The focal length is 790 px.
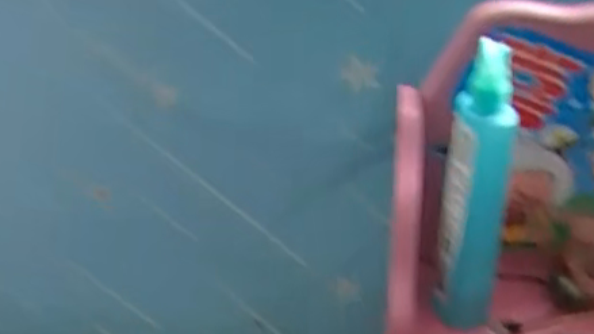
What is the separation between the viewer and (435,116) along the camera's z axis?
0.593 metres

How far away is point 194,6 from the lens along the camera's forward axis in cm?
63.2

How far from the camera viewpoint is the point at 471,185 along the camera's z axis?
504 mm

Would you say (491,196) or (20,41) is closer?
(491,196)

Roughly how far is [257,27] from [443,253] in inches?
10.42

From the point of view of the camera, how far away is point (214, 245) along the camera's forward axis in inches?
31.10

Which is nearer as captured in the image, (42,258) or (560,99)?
(560,99)

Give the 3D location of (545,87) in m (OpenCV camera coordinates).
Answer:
(0.172, -0.055, 0.548)

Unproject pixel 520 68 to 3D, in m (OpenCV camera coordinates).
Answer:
(0.155, -0.068, 0.549)

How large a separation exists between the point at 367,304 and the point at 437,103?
25.7cm

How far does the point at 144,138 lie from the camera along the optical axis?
29.08 inches

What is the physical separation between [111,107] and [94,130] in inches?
1.53

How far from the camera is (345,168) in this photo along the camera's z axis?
0.709m

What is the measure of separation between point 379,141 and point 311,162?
0.068 m

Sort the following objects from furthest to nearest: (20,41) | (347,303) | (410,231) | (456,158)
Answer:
(347,303)
(20,41)
(410,231)
(456,158)

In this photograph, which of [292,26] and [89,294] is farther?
[89,294]

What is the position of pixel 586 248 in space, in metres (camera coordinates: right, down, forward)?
(0.226, 0.063, 0.618)

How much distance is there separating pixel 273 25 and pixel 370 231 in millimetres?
209

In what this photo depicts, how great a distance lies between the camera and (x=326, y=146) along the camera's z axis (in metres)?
0.695

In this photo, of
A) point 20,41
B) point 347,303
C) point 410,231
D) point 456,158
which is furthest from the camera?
point 347,303

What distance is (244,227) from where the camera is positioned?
77.2 centimetres

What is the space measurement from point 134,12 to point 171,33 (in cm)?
3.7

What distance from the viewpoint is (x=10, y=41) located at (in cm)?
70.1
